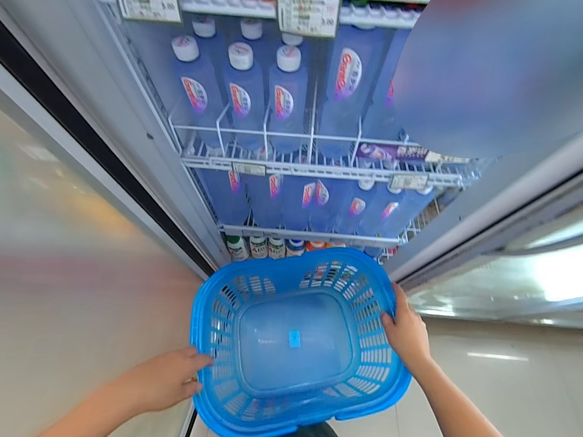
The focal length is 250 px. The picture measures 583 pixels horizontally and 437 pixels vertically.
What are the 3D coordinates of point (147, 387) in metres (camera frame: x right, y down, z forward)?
(-0.182, 0.214, 0.321)

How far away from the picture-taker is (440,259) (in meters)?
0.601

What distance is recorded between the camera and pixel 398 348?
0.451 meters

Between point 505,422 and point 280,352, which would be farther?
point 505,422

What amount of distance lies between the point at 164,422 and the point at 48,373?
31.8 cm

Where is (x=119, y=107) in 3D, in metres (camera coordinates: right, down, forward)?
(-0.217, -0.140, 0.320)

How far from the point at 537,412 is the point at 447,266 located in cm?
132.3

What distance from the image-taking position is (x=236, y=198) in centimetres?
72.4

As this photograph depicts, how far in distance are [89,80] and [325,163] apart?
35.9 cm

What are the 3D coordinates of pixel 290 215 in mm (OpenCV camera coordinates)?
(-3, -9, 705)

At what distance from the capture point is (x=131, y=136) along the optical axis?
1.161 ft

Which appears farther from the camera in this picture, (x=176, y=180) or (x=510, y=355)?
(x=510, y=355)

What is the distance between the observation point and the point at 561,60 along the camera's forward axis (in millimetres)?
312

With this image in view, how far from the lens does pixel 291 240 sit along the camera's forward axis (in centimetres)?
83.1

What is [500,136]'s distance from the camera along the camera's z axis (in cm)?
40.4

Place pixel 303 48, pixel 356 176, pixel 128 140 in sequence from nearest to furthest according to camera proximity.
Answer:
1. pixel 128 140
2. pixel 303 48
3. pixel 356 176

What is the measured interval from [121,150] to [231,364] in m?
0.548

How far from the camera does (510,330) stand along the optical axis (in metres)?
1.270

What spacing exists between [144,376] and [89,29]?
0.399 m

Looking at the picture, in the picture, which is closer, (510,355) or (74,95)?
(74,95)

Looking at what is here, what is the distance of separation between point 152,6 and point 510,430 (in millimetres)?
2123

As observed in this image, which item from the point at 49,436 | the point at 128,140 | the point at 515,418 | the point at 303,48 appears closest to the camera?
the point at 49,436

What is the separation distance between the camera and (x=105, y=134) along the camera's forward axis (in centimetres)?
33.2
